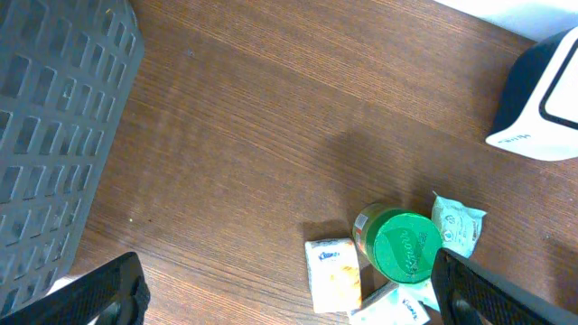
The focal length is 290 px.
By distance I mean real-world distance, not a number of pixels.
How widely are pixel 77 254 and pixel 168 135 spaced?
0.574ft

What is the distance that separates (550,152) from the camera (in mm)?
326

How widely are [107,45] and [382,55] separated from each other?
29.8cm

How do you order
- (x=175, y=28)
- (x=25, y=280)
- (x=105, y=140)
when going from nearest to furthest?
(x=25, y=280) < (x=105, y=140) < (x=175, y=28)

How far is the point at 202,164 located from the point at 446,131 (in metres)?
0.299

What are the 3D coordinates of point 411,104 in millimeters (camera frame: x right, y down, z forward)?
(148, -72, 358)

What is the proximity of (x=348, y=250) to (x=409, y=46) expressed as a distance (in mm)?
258

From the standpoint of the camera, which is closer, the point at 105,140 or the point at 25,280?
the point at 25,280

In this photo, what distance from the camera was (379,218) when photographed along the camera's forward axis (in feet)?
0.935

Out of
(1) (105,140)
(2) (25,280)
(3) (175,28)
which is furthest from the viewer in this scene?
(3) (175,28)

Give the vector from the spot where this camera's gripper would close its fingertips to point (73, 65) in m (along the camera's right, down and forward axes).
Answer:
(-0.173, -0.112, 0.138)

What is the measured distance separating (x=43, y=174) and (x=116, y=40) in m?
0.142

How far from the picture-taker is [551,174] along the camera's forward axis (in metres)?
0.359

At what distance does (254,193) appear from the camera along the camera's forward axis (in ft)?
1.147

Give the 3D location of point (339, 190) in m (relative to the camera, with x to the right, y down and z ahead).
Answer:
(0.059, 0.032, 0.352)

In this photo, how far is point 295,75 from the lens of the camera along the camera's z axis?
356mm

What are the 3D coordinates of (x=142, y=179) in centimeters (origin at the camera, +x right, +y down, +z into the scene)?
(-17.6, 1.9, 34.7)

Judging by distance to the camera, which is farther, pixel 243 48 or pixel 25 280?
pixel 243 48

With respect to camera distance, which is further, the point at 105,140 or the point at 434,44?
the point at 434,44

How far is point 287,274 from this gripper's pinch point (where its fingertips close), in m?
0.271

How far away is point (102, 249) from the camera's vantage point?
13.48 inches

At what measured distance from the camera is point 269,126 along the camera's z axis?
13.89 inches

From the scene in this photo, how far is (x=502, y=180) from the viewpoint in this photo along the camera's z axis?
0.357 metres

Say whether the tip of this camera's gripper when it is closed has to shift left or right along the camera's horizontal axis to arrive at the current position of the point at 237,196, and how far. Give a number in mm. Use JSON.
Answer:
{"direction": "left", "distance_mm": 61}

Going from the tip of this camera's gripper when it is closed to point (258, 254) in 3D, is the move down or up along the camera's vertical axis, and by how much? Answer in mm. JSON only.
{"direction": "down", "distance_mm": 74}

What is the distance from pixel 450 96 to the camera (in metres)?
0.359

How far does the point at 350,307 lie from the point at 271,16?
35.3 cm
